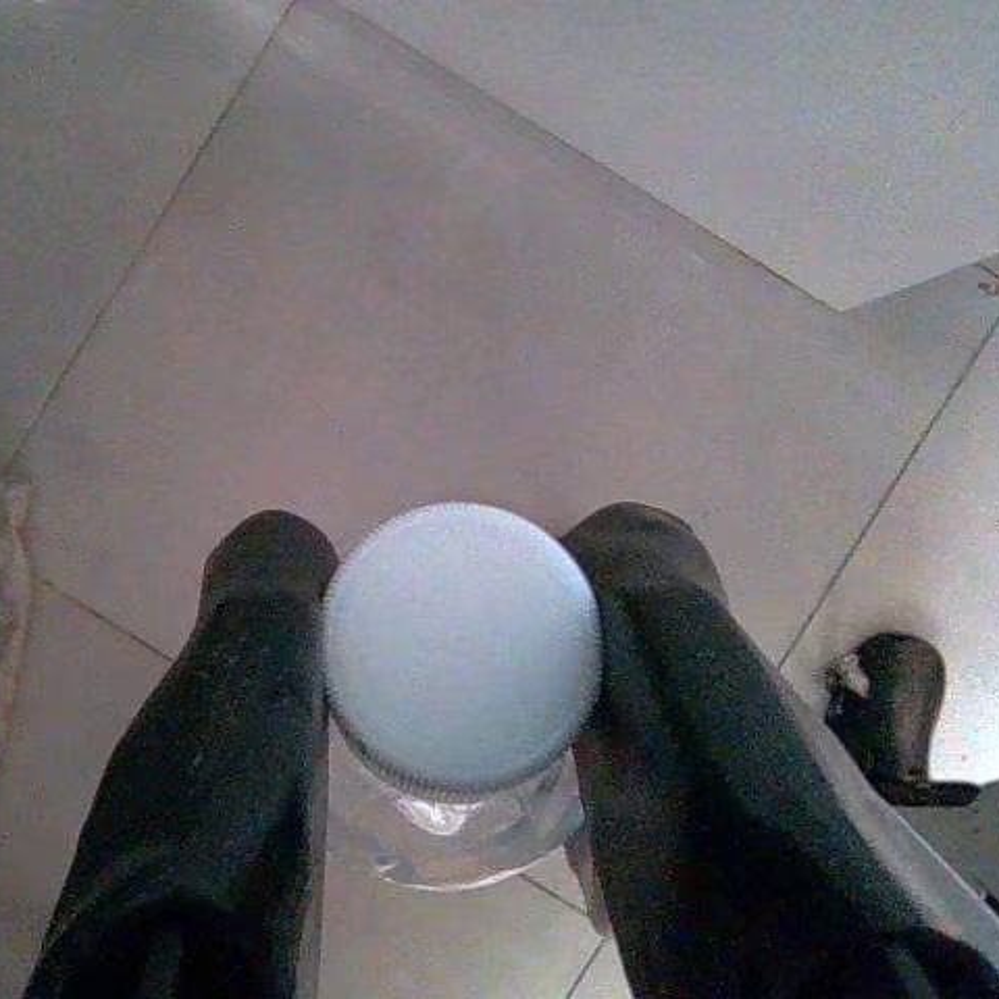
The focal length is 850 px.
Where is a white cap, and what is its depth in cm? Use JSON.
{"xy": [458, 615], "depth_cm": 8.0}
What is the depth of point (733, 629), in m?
0.076
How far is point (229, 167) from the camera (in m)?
0.670
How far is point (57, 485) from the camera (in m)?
0.676
